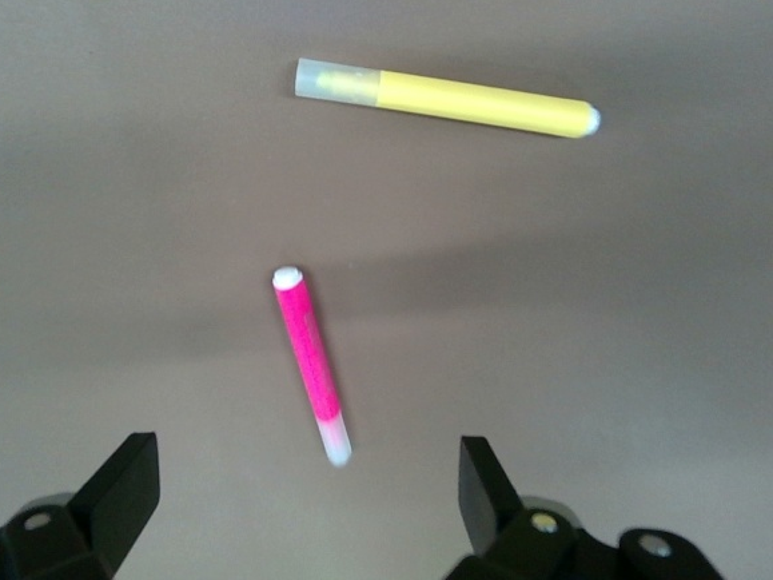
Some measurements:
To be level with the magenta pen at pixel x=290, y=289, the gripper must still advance 3.9 in.
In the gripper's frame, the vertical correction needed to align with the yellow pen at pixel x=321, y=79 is 5.1 in up.
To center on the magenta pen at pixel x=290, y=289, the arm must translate left.
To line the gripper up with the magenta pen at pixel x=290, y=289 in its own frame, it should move 0.7 in left and 1.4 in up.
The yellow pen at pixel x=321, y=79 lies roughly 5.8 in from the fingertips.
